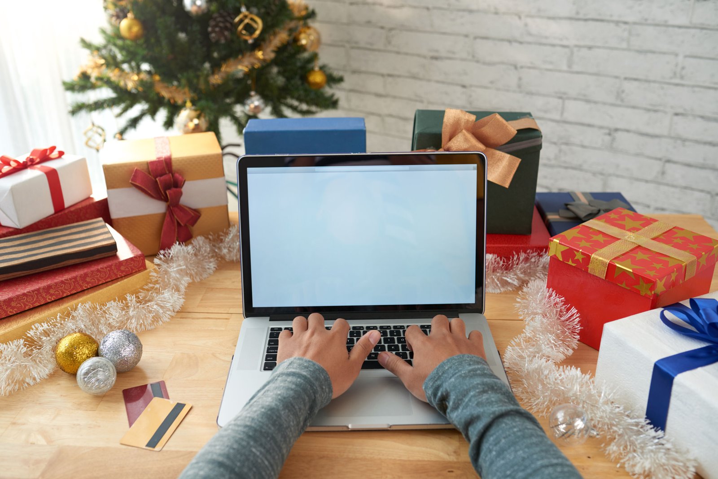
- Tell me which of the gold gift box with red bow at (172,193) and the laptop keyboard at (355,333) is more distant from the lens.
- The gold gift box with red bow
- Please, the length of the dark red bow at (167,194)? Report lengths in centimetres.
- 17 cm
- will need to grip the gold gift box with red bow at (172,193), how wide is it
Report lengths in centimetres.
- 19 cm
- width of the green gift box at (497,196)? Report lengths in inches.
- 9 in
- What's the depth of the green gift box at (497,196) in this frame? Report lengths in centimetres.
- 126 cm
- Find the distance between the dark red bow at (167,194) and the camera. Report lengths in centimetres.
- 126 cm
